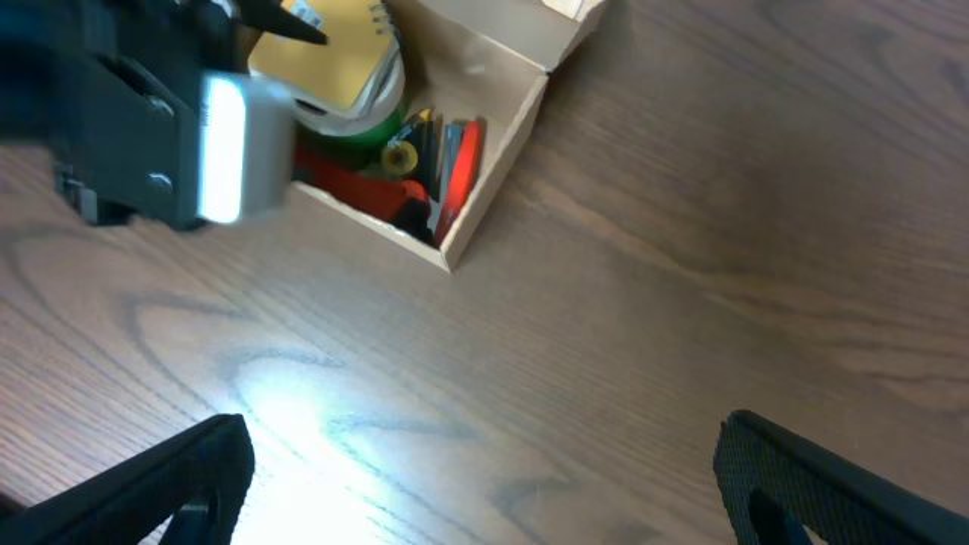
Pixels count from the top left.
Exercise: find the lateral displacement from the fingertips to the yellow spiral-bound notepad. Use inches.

4 inches left

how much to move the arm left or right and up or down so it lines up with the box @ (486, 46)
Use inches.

0 inches right, then 3 inches up

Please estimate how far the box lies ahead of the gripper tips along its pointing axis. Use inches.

11 inches

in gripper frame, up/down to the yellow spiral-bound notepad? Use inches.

2 inches up

